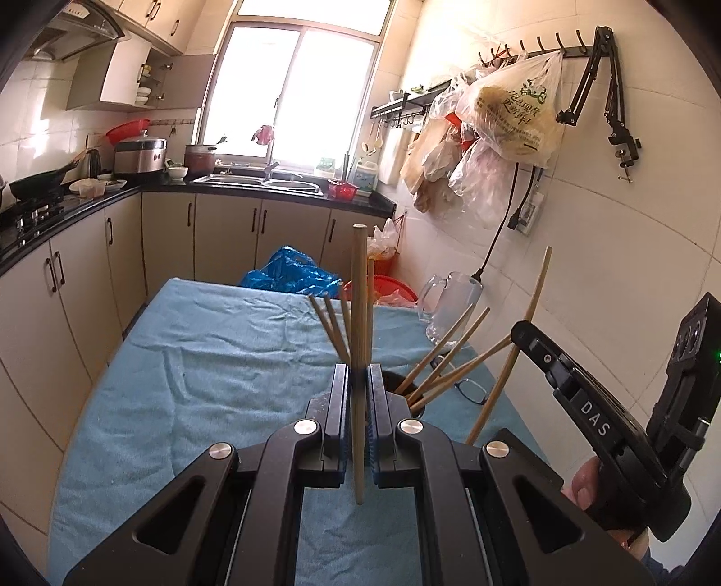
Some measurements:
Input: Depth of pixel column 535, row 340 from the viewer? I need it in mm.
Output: Around 157mm.
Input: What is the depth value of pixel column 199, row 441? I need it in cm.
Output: Around 25.8cm.
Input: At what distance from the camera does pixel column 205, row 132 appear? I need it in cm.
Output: Around 148.6cm.
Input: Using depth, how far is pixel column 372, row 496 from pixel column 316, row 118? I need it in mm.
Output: Around 2064mm.
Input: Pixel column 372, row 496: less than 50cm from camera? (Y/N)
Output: Y.
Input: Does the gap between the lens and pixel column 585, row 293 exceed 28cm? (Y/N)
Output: Y.
